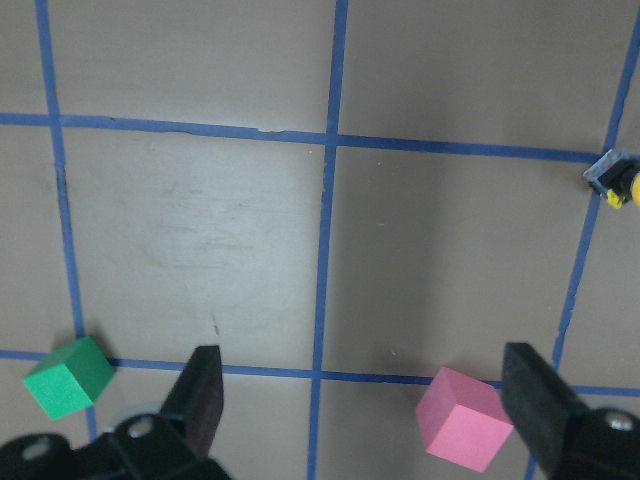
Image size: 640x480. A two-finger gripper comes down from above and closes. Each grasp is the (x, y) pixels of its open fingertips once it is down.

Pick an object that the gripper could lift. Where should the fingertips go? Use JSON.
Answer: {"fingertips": [[40, 341], [90, 409]]}

